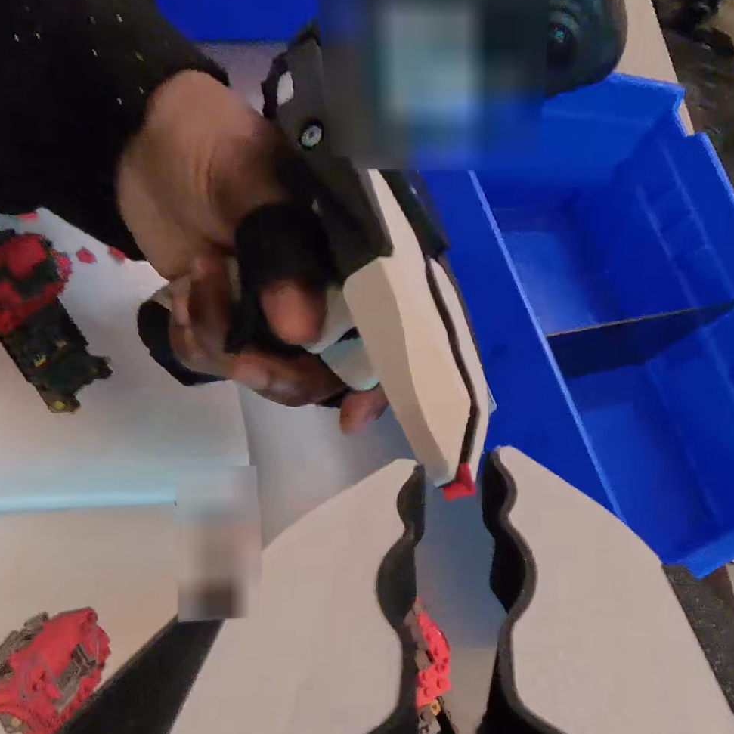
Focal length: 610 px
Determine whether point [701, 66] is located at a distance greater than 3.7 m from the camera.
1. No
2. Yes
1.
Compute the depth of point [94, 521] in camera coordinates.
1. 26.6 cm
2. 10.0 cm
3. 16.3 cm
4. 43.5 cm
1.
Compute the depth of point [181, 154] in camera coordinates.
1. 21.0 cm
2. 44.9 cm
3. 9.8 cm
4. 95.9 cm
1.
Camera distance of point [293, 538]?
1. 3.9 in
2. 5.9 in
1.
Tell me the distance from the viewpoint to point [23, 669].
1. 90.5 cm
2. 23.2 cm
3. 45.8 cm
2.
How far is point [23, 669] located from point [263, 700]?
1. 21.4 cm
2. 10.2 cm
1.
